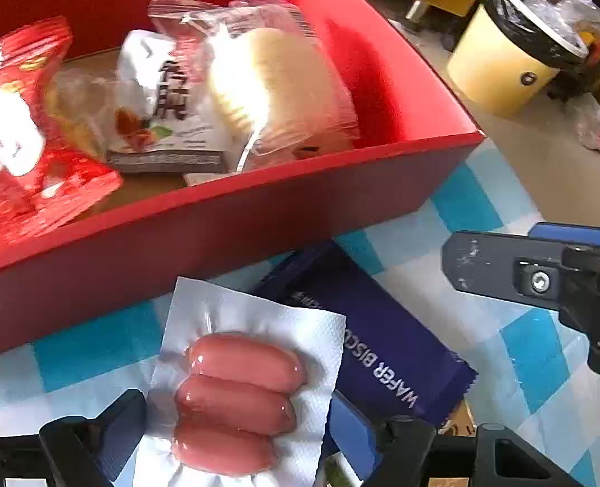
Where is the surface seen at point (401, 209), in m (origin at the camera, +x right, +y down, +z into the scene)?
(0.055, -0.019, 0.221)

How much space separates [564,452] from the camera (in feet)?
0.674

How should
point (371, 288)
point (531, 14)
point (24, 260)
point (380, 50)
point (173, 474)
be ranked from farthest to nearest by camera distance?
point (531, 14) > point (380, 50) > point (371, 288) > point (173, 474) > point (24, 260)

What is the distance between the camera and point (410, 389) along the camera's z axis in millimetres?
169

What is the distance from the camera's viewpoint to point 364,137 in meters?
0.247

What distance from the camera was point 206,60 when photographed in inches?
7.17

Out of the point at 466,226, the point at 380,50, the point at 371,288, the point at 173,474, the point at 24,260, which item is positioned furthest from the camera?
the point at 466,226

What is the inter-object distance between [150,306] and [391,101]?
0.539ft

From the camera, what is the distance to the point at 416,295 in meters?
0.214

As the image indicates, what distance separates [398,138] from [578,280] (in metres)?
0.157

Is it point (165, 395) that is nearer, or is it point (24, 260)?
point (24, 260)

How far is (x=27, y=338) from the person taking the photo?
0.461 ft

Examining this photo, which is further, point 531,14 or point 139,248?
point 531,14

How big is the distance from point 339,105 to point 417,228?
84 mm

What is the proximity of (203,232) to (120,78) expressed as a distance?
11.2cm

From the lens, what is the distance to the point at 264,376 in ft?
0.464

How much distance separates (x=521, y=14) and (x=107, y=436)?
2.974 feet

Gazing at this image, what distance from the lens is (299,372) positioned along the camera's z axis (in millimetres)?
145

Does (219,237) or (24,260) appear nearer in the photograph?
(24,260)

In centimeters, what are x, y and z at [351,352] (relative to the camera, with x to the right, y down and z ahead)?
(2.2, 4.5, 17.3)

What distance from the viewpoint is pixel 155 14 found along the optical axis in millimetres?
161

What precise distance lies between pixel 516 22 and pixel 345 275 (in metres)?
0.790

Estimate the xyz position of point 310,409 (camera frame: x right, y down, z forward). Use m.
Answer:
(0.005, 0.059, 0.144)
